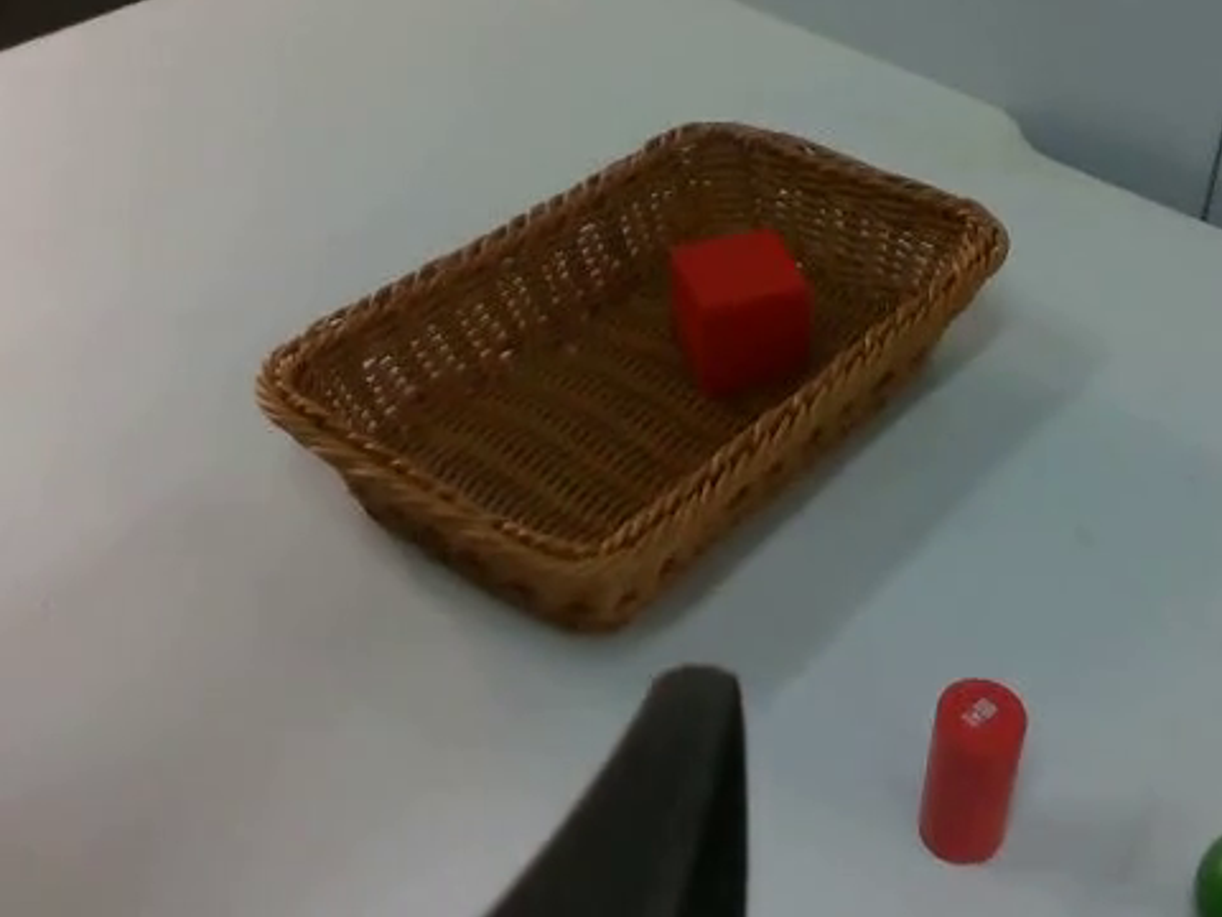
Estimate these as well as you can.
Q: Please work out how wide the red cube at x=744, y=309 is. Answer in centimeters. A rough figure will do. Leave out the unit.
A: 6
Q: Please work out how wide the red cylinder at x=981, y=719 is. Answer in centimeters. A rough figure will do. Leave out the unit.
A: 3
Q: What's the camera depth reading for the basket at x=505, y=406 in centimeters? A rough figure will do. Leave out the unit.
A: 66
